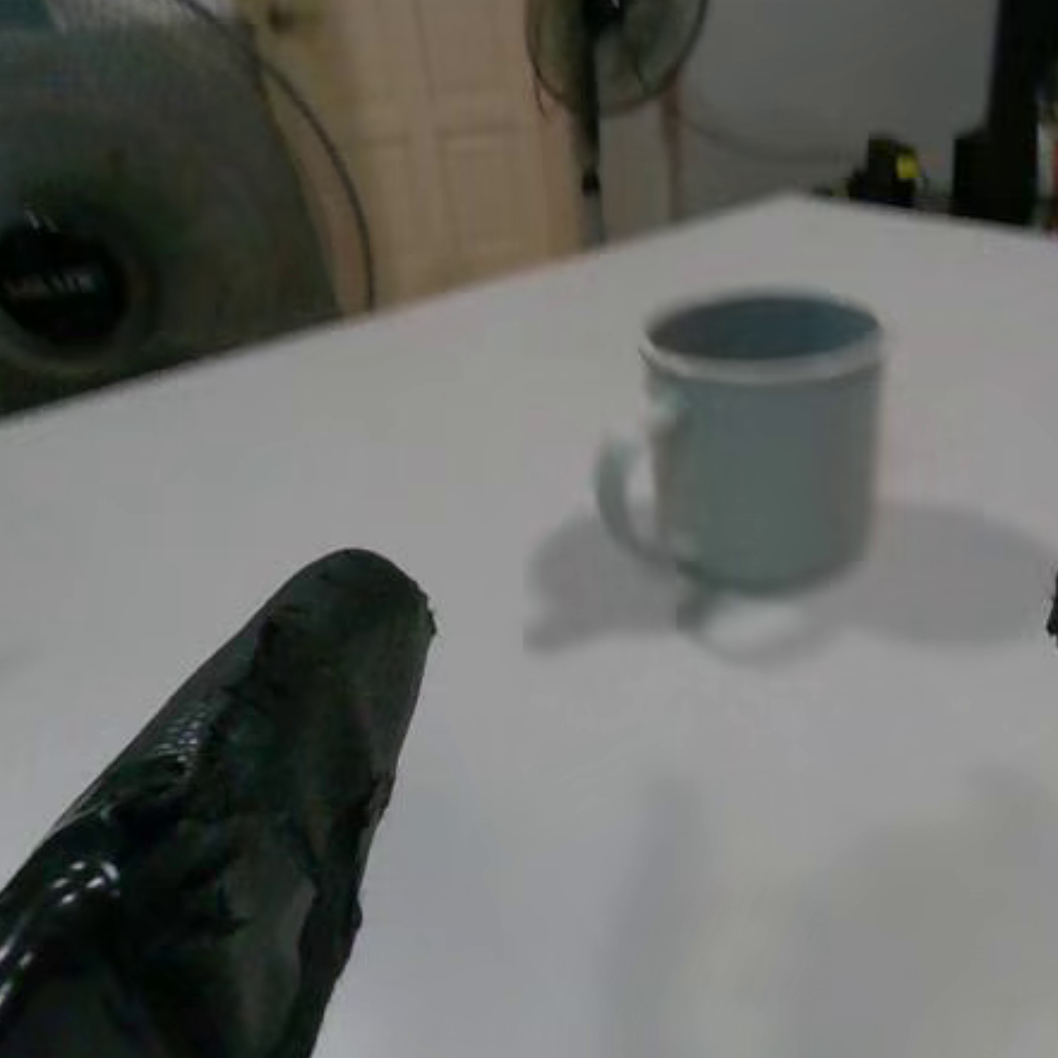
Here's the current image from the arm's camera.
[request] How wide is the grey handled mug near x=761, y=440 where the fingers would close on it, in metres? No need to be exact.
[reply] Approximately 0.08 m
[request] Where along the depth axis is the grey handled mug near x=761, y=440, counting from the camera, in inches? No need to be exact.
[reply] Approximately 12 in
